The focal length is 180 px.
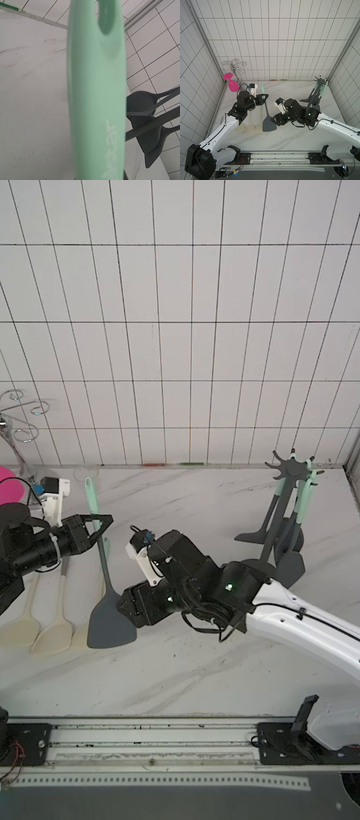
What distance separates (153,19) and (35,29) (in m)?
0.515

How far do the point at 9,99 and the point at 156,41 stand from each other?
0.628 metres

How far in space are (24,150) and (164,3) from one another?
729mm

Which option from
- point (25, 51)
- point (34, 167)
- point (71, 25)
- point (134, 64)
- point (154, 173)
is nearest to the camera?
point (71, 25)

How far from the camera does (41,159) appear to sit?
0.379 meters

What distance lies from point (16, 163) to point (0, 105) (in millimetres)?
108

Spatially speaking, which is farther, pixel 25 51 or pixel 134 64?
pixel 134 64

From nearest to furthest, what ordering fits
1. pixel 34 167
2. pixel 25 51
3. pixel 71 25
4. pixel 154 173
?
pixel 71 25 → pixel 34 167 → pixel 25 51 → pixel 154 173

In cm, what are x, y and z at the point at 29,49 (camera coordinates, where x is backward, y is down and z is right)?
(-47.7, -10.2, -15.9)

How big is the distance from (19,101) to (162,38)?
618 millimetres

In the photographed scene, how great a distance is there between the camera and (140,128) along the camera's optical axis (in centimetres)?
42.4

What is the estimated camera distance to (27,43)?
0.479 metres

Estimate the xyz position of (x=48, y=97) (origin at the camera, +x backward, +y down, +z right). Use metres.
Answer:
(-0.457, 0.017, -0.103)

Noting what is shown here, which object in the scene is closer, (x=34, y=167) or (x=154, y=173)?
(x=34, y=167)

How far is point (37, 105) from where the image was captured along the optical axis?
1.394 ft

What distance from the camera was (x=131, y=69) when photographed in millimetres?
837

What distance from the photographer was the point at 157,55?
750 mm

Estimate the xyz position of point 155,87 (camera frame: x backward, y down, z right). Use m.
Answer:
(-0.762, -0.014, 0.291)

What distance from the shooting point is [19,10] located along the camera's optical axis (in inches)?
20.93

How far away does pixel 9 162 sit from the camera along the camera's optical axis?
33.5 cm

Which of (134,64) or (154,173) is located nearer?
(154,173)

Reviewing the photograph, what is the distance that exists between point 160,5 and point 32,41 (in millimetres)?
564

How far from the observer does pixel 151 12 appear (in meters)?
0.757
